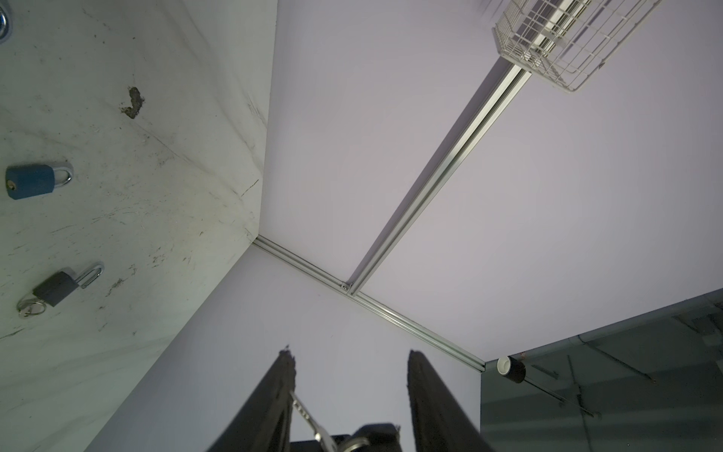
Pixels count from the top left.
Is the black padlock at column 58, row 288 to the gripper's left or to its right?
Left.

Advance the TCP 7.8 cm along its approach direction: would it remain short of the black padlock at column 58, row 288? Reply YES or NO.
YES.

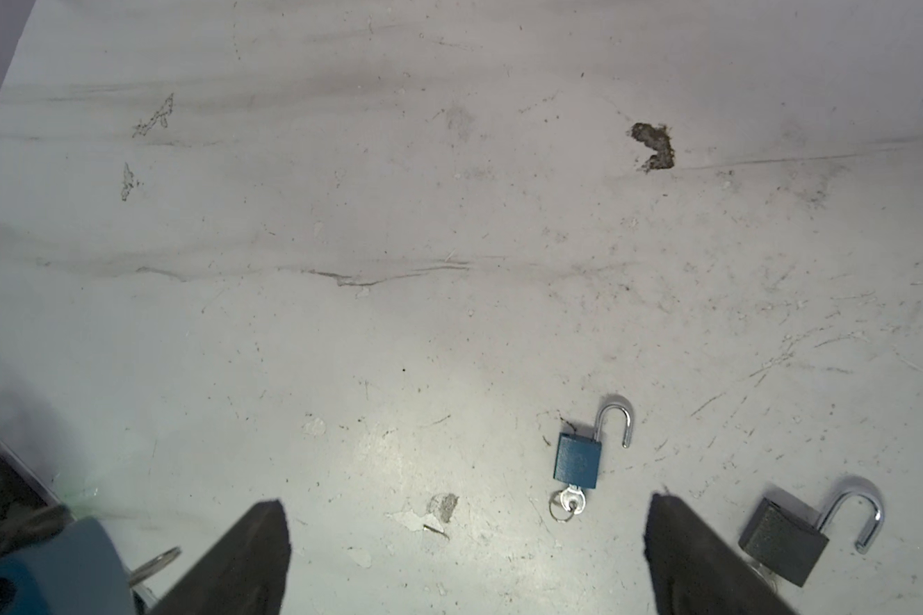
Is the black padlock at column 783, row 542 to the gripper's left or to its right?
Right.

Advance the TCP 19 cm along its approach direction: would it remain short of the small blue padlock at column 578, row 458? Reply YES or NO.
NO.

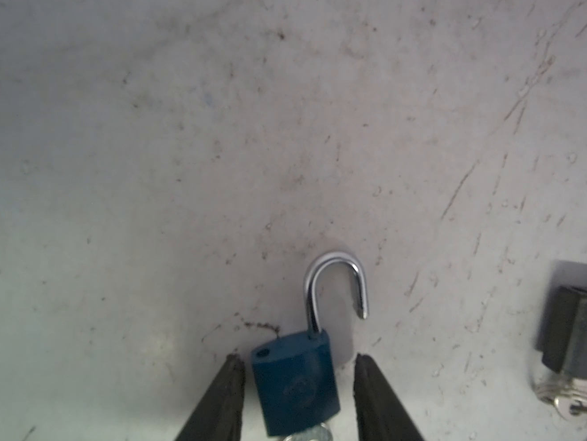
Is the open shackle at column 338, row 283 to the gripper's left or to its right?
Right.

